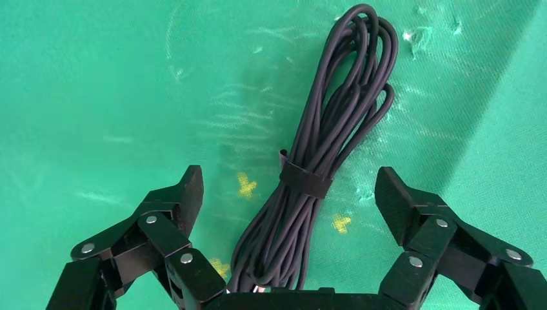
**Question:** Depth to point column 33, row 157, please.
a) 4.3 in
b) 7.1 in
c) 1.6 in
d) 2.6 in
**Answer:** b) 7.1 in

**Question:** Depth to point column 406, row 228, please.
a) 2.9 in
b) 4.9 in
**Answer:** b) 4.9 in

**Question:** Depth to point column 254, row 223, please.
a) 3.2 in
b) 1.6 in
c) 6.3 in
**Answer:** c) 6.3 in

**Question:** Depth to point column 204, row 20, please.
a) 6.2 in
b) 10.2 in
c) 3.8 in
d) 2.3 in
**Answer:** a) 6.2 in

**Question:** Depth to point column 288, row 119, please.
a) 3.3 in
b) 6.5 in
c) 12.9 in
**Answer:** b) 6.5 in

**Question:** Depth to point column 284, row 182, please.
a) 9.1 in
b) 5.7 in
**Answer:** b) 5.7 in

